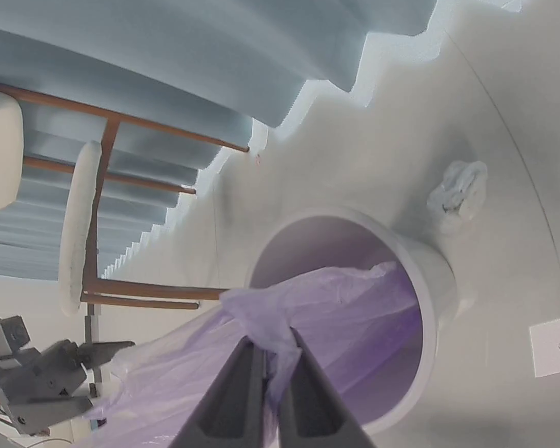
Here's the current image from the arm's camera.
What's the length of the vector from the spot at (335, 170) to the spot at (124, 187)?
(a) 413 mm
(b) 736 mm
(c) 1312 mm
Answer: b
Which of the two, the spot at (239, 131) or the spot at (124, 187), is further from the camera?
(a) the spot at (239, 131)
(b) the spot at (124, 187)
Answer: b
What's the distance from my viewpoint to the spot at (140, 254)?
(a) 3923 mm
(b) 1427 mm
(c) 2800 mm
(d) 1999 mm
Answer: b
Need to know if the spot at (335, 170) is further from the camera than the spot at (515, 256).
(a) Yes
(b) No
Answer: a
I want the one farther from the camera, the spot at (279, 202) or the spot at (351, 76).
(a) the spot at (279, 202)
(b) the spot at (351, 76)
Answer: a
